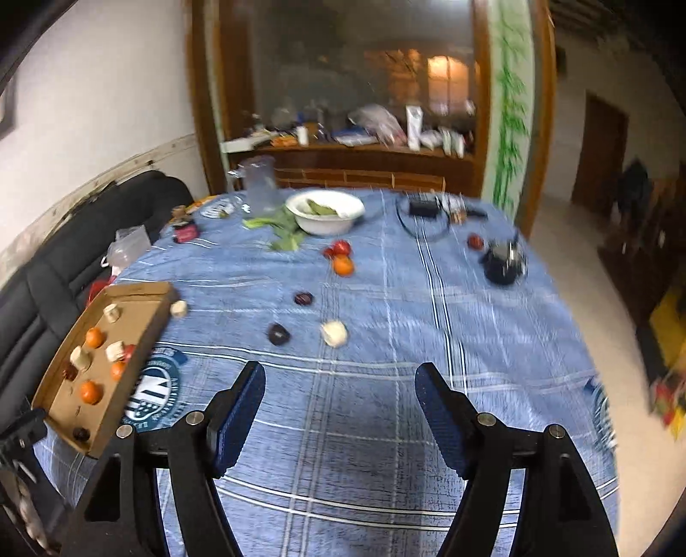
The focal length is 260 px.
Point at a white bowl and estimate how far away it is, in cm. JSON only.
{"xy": [326, 223], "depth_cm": 47.8}
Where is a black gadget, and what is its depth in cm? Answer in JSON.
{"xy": [502, 262], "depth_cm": 35.3}
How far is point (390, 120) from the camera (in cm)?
85.6
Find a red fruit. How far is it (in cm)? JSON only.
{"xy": [342, 247], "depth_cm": 44.4}
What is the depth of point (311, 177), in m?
1.072
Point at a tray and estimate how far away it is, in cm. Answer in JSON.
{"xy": [137, 290], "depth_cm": 38.0}
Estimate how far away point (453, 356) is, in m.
0.277
